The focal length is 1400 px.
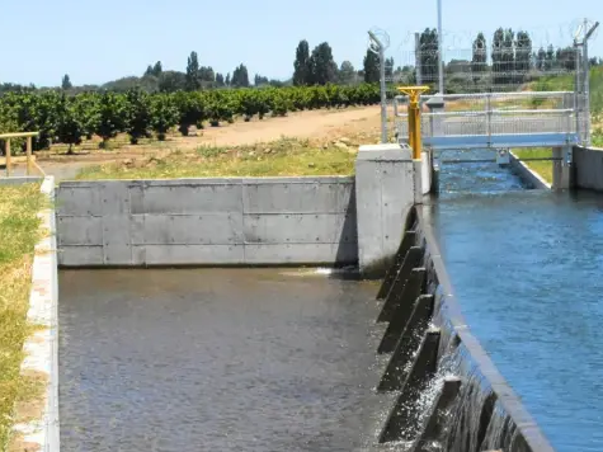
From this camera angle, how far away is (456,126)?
98.7 ft

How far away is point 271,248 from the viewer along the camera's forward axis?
87.8 ft

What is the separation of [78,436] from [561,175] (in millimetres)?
19848

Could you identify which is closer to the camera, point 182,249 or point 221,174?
point 182,249

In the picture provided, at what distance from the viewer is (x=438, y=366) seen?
1443 centimetres

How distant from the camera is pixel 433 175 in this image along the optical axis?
3195 cm

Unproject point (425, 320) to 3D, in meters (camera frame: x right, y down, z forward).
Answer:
(1.54, 1.17, 17.31)

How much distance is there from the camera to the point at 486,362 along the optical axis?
12.3 metres

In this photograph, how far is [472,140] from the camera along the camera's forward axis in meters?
29.5

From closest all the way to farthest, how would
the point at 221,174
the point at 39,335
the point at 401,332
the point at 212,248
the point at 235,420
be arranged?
the point at 39,335 → the point at 235,420 → the point at 401,332 → the point at 212,248 → the point at 221,174

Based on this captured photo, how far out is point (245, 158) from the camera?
39013 mm

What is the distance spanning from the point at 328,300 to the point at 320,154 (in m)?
15.9

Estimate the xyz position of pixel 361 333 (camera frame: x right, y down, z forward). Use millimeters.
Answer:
(856, 1540, 20137)

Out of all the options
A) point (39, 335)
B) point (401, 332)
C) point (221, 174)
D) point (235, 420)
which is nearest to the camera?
point (39, 335)

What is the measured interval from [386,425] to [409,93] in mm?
15504

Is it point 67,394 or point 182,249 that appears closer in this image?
point 67,394

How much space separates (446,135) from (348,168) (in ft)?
9.58

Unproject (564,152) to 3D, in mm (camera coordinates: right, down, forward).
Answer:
(6031, -1679, 31908)

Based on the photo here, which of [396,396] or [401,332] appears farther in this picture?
[401,332]

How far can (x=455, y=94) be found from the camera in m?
32.1

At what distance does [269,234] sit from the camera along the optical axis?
26704 mm

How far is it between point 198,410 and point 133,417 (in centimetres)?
71

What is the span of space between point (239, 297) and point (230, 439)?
9324mm
